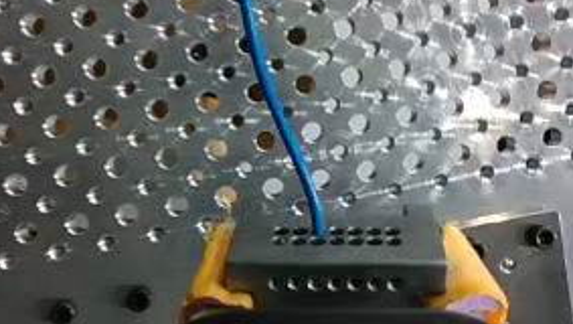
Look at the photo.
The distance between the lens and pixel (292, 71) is 24.8 centimeters.
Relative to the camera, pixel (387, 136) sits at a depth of 25.2 centimeters.
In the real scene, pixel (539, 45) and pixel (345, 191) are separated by 10.2 centimeters, point to point.
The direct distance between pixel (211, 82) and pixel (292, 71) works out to 3.3 centimeters.
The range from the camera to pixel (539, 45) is 24.9 centimeters.
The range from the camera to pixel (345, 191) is 25.4 centimeters.
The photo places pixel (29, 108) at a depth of 25.0 centimeters.
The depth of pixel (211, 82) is 24.8 centimeters.
